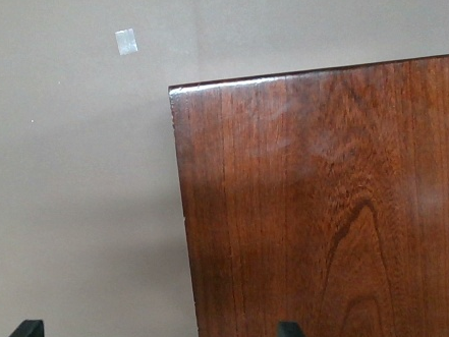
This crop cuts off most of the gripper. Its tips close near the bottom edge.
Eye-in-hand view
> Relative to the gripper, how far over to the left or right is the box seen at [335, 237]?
14.0 centimeters right
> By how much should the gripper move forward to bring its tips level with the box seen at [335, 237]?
Around 18.1 centimeters
